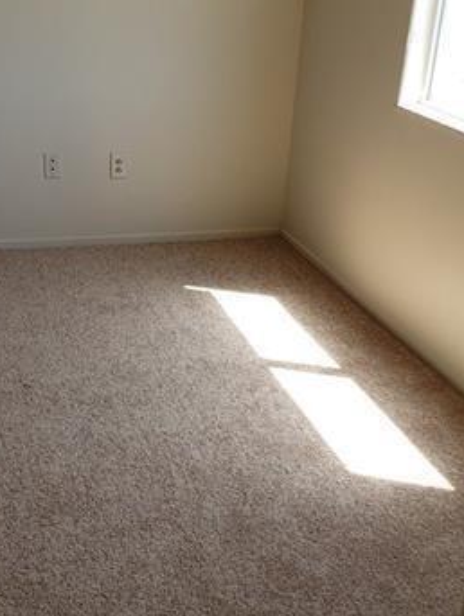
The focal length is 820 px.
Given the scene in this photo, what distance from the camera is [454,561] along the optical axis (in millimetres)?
2015

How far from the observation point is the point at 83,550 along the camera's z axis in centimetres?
195

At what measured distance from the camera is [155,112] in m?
3.76

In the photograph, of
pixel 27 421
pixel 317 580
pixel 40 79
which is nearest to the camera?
pixel 317 580

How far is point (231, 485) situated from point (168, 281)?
147 cm

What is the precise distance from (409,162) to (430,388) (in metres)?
0.83

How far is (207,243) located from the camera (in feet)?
13.2

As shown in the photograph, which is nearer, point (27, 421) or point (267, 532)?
point (267, 532)

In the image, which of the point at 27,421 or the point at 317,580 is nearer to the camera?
the point at 317,580

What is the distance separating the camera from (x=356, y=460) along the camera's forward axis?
239 centimetres

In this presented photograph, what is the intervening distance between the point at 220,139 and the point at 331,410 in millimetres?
1731

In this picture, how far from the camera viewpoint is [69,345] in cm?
292

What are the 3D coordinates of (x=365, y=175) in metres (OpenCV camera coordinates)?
(0.54, -0.53, 3.34)

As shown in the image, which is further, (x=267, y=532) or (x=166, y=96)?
(x=166, y=96)

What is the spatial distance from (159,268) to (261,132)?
33.9 inches

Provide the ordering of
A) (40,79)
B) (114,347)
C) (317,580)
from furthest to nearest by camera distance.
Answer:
(40,79) → (114,347) → (317,580)

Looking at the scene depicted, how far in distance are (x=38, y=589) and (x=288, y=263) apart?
2.30m

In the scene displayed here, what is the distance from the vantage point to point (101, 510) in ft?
6.86

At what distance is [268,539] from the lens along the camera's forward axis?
2.04 meters

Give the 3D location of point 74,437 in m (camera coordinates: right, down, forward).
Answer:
(-0.46, 0.38, 2.39)

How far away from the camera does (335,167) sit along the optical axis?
359cm

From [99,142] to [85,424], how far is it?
5.55 ft

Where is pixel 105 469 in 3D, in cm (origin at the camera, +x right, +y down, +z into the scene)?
(-35, 45, 226)
